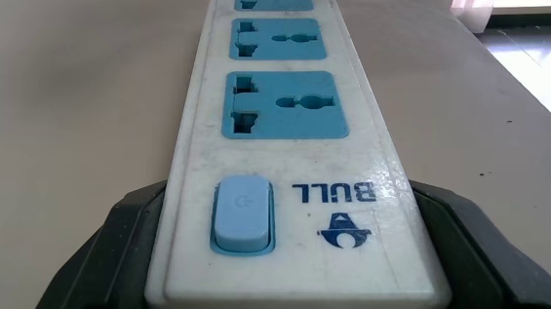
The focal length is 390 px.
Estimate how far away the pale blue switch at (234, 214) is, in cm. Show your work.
Real span ≈ 1.2 cm
Edges: (213, 214), (272, 214)
Apparent span = 272 - 213 = 59 px
Depth = focal length × real span / apparent span = 390 × 1.2 / 59 = 7.9 cm
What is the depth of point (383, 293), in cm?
6.7
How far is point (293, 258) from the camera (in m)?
0.073
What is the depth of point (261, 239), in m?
0.073
